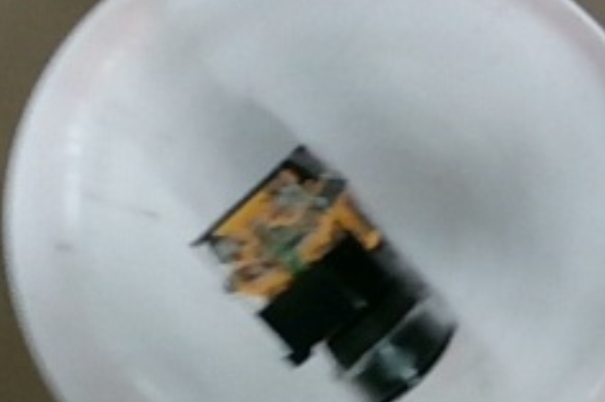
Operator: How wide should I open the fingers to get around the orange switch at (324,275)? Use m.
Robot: Maybe 0.04 metres.
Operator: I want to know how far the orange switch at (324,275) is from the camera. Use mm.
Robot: I'd say 249 millimetres.
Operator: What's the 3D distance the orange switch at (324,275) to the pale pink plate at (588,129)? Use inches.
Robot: 3 inches
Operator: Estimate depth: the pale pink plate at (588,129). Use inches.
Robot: Maybe 10 inches.
